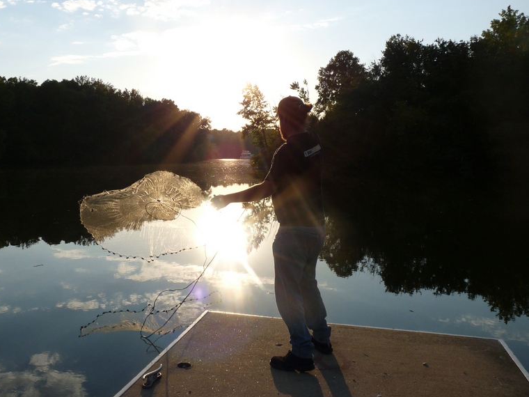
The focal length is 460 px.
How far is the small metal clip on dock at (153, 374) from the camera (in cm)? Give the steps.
Edge pixels: (161, 364), (142, 388)
Actual size ≈ 25.8 cm
Apparent size = √((161 - 142)² + (388 - 364)²) = 31 px
Depth = focal length × actual size / apparent size = 460 × 25.8 / 31 = 382.8 cm
